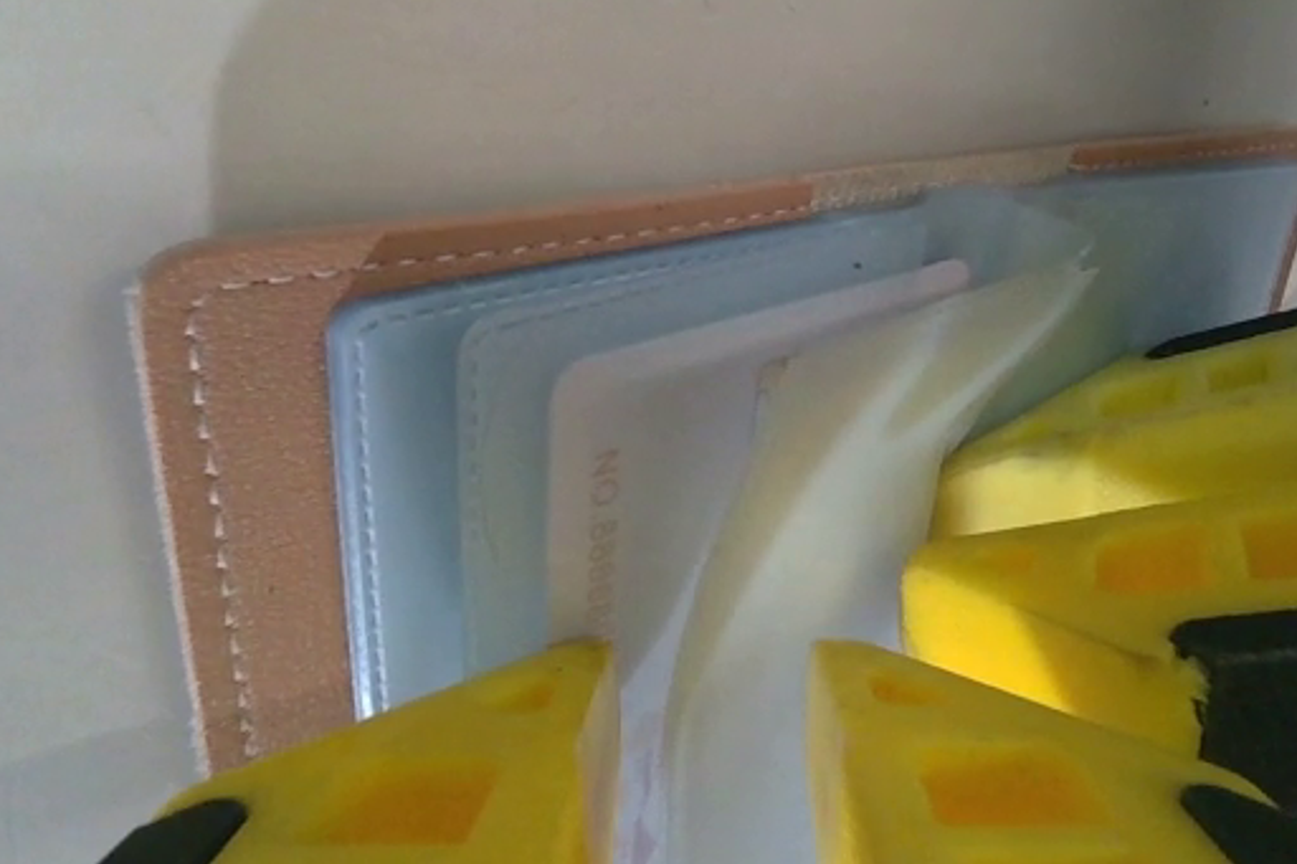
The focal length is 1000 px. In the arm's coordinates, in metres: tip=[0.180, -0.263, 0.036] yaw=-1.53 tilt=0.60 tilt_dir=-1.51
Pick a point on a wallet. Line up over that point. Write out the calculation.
Wallet: at (264, 449)
Spot straight below the gripper: (641, 614)
Gap right in the picture ≈ -0.031 m
Gap up in the picture ≈ 0.030 m
Picture right, in the arm's axes = (cos(yaw), sin(yaw)) = (cos(-1.53), sin(-1.53)) = (0.041, -0.999)
Picture up, in the arm's axes = (-sin(yaw), cos(yaw)) = (0.999, 0.041)
Move = gap right × picture right + gap up × picture up = -0.031 × (0.041, -0.999) + 0.030 × (0.999, 0.041) = (0.029, 0.032) m
New position = tip + move = (0.180, -0.263) + (0.029, 0.032) = (0.209, -0.231) m
Distance to move = √(0.029² + 0.032²) = 0.043 m
Lined up before the move (within 0.02 m)? 0.043 ≥ 0.02, so no
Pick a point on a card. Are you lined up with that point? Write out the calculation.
Card: at (644, 449)
Spot straight below the gripper: (641, 614)
Gap right in the picture ≈ 0.001 m
Gap up in the picture ≈ 0.020 m
Picture right, in the arm's axes = (cos(yaw), sin(yaw)) = (cos(-1.53), sin(-1.53)) = (0.041, -0.999)
Picture up, in the arm's axes = (-sin(yaw), cos(yaw)) = (0.999, 0.041)
Move = gap right × picture right + gap up × picture up = 0.001 × (0.041, -0.999) + 0.020 × (0.999, 0.041) = (0.020, 0.000) m
New position = tip + move = (0.180, -0.263) + (0.020, 0.000) = (0.200, -0.263) m
Distance to move = √(0.020² + 0.000²) = 0.02000 m
Lined up (within 0.02 m)? 0.02000 ≥ 0.02, so no
